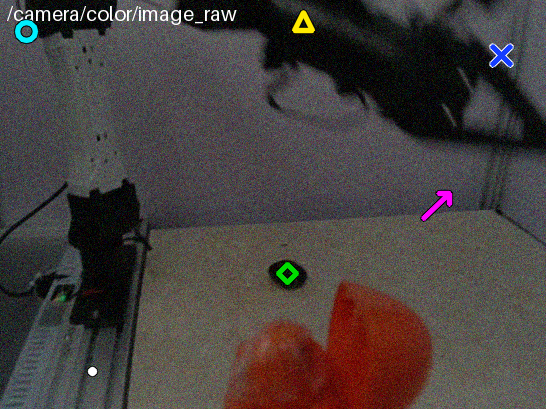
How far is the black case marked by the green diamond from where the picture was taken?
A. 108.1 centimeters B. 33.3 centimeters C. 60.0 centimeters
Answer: C
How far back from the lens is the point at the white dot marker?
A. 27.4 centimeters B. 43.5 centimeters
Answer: B
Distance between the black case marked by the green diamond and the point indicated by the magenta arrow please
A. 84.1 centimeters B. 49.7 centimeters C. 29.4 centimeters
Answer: B
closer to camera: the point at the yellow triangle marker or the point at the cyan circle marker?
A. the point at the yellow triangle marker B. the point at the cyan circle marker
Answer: A
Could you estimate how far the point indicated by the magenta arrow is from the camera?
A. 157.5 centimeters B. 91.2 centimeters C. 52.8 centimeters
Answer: B
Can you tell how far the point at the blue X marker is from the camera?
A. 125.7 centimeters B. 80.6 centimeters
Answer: B
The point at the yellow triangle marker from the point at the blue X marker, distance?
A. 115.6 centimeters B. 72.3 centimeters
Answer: B
